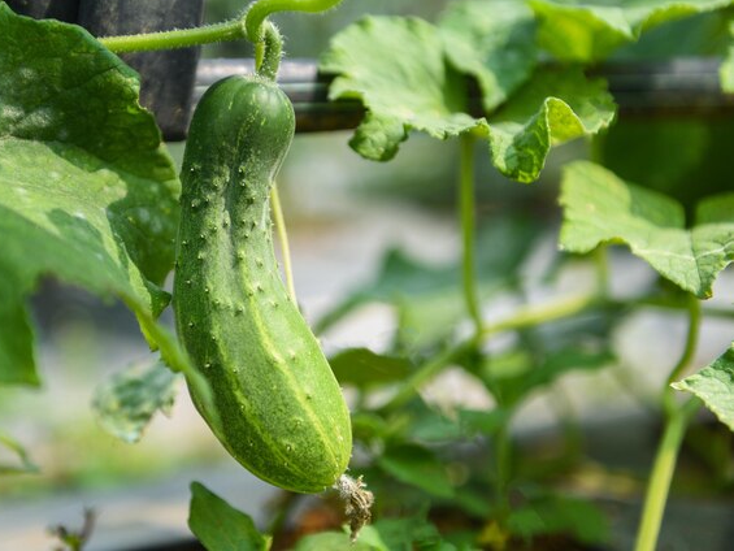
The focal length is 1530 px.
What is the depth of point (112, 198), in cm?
54.5
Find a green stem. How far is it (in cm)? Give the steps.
Position in the image: (469, 233)
Edges: (464, 134), (477, 337)
Size in the image = √((477 - 464)² + (337 - 134)²) = 203 px
Actual size ≈ 9.0 cm
Depth = focal length × actual size / size in the image = 1530 × 9.0 / 203 = 67.8 cm
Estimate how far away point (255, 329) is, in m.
0.514
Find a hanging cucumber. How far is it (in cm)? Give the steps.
Position in the image: (251, 298)
Edges: (216, 83), (290, 489)
Size in the image = √((290 - 216)² + (489 - 83)²) = 413 px
Actual size ≈ 14.0 cm
Depth = focal length × actual size / size in the image = 1530 × 14.0 / 413 = 51.9 cm
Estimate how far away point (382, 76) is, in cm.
62.7
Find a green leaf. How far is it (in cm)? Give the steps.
Position in the image: (438, 103)
Edges: (321, 64), (596, 131)
Size in the image = √((596 - 321)² + (131 - 64)²) = 283 px
Actual size ≈ 11.5 cm
Depth = focal length × actual size / size in the image = 1530 × 11.5 / 283 = 62.2 cm
